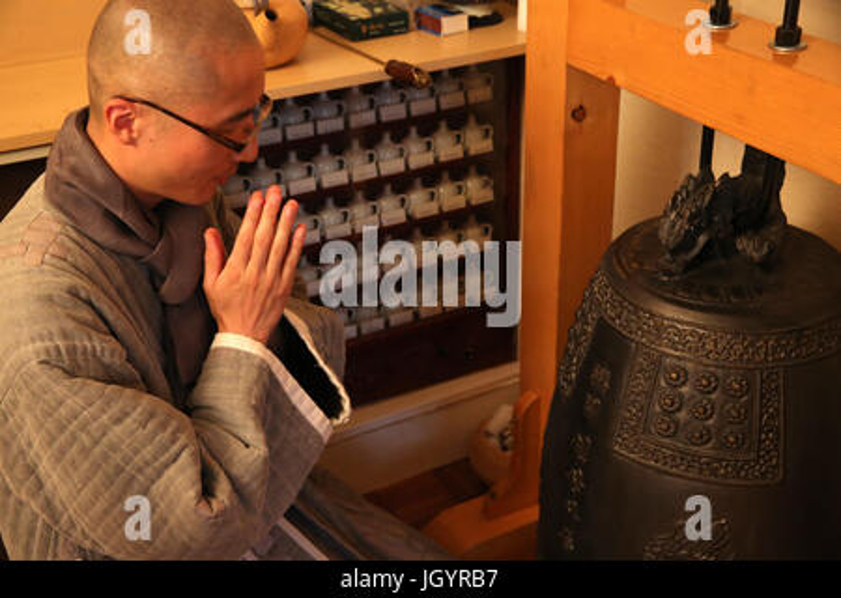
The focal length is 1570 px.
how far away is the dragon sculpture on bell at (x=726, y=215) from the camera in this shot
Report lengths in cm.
161.8 cm or so.
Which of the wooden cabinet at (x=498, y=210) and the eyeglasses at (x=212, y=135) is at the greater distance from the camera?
The wooden cabinet is further.
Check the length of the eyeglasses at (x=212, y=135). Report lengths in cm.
It measures roughly 15.0 cm.
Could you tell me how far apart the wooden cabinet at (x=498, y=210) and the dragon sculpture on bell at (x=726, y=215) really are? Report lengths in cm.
74.0 cm or so.
